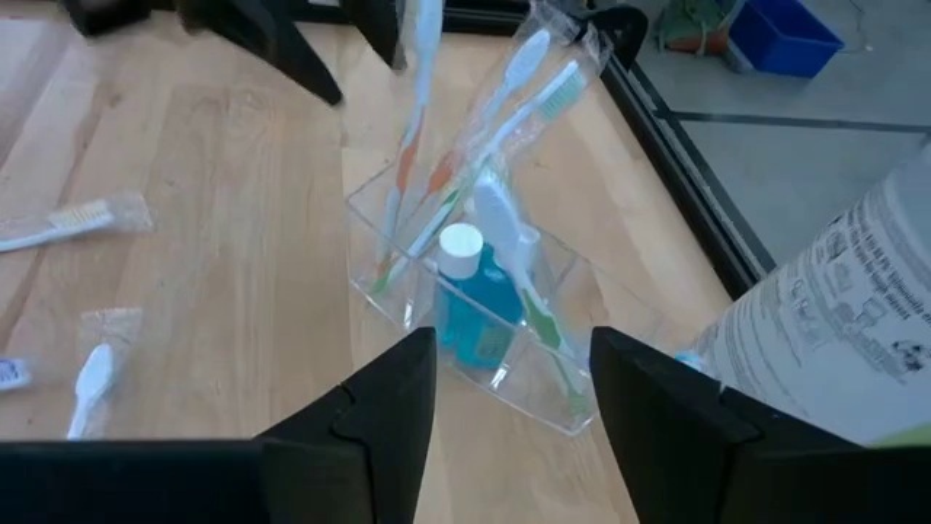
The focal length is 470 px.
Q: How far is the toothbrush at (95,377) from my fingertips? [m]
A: 0.253 metres
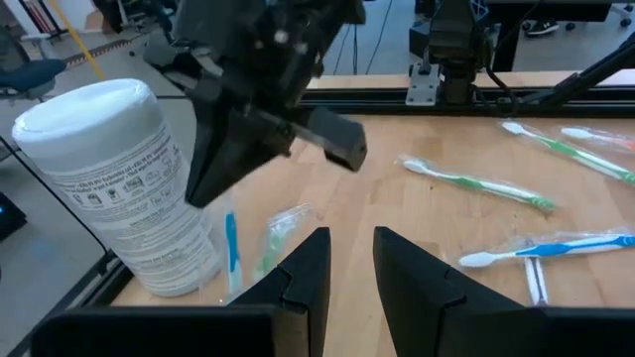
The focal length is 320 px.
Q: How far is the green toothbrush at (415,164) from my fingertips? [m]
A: 0.374 metres
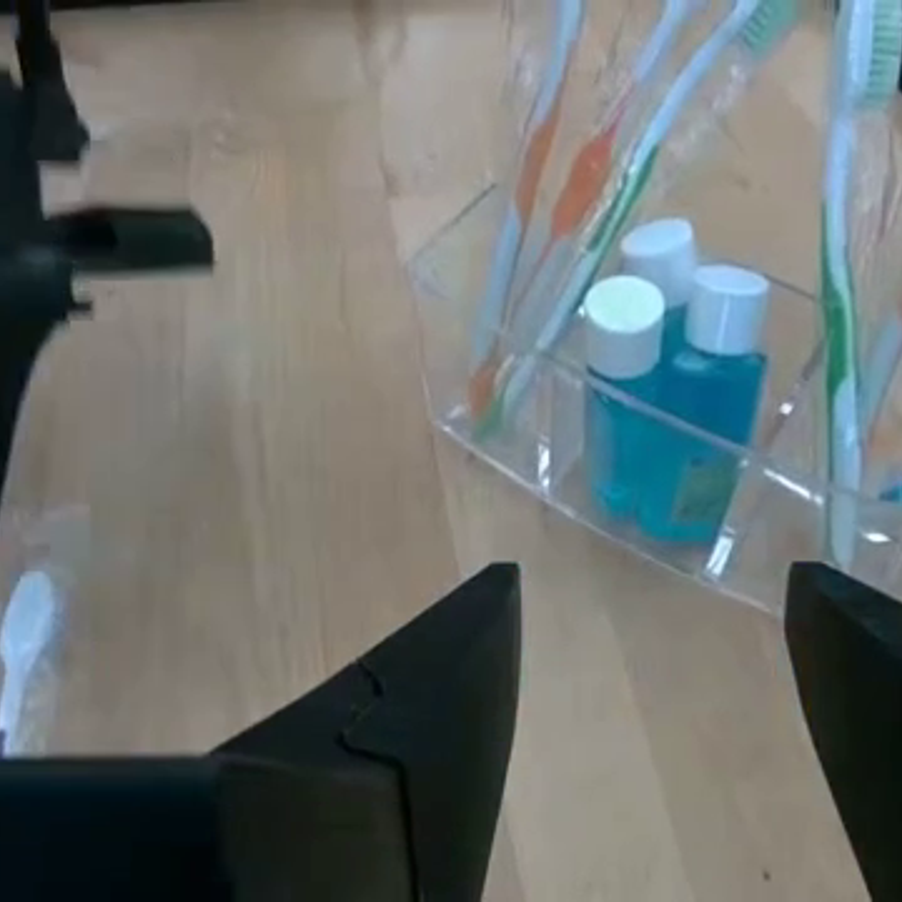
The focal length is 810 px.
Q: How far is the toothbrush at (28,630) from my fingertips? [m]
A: 0.230 metres
